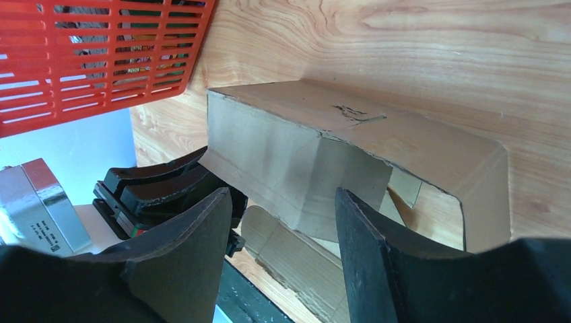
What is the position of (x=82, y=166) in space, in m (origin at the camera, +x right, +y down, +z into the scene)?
(-0.464, 0.015, 0.664)

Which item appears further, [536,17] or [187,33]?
[187,33]

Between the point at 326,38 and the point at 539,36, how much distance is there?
14.0 cm

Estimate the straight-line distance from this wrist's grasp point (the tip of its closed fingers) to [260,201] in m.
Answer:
0.030

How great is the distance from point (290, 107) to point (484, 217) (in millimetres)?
116

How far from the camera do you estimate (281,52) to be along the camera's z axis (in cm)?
28.2

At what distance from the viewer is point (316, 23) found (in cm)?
24.6

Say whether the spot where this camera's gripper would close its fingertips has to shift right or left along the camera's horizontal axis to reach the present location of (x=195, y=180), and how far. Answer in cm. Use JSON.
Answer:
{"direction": "left", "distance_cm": 5.6}

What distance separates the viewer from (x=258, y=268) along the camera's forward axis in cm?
41.1

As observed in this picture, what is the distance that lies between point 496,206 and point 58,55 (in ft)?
1.164

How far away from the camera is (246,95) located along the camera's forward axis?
19.5cm

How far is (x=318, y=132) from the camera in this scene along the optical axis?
14.4 cm

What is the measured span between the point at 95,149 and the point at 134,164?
0.101m

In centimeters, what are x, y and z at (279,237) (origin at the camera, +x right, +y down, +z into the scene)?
(-0.4, 8.9, 32.9)

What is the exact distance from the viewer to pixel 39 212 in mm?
131

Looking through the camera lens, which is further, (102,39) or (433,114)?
(102,39)

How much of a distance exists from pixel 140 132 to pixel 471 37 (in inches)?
24.29

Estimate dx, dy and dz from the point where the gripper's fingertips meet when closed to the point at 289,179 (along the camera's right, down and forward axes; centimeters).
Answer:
(1.0, -0.7, 1.2)

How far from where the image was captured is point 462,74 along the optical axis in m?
0.180

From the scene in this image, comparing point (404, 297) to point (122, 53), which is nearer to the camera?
point (404, 297)

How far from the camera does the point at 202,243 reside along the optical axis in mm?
96

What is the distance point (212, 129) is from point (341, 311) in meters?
0.211

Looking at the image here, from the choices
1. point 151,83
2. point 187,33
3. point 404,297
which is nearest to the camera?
point 404,297

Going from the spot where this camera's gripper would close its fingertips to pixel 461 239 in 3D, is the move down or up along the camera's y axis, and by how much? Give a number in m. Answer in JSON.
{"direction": "down", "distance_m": 0.038}

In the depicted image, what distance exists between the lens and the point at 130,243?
0.250 ft

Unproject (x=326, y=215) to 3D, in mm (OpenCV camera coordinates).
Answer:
(24, 30, 157)

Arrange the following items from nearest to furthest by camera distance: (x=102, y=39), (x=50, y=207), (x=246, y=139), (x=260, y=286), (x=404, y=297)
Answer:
(x=404, y=297), (x=50, y=207), (x=246, y=139), (x=102, y=39), (x=260, y=286)
